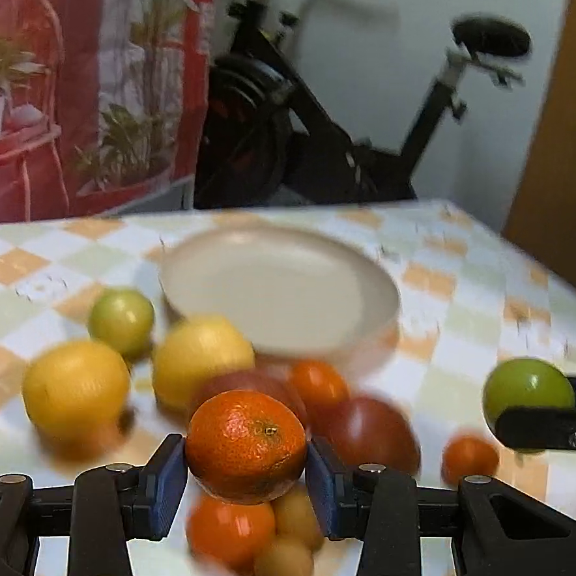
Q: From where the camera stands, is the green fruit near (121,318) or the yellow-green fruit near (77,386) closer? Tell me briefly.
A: The yellow-green fruit, I think.
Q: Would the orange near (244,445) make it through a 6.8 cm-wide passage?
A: yep
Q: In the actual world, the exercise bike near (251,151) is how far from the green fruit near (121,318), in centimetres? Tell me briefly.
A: About 120.9 cm.
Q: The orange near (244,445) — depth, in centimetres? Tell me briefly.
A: Roughly 14.0 cm.
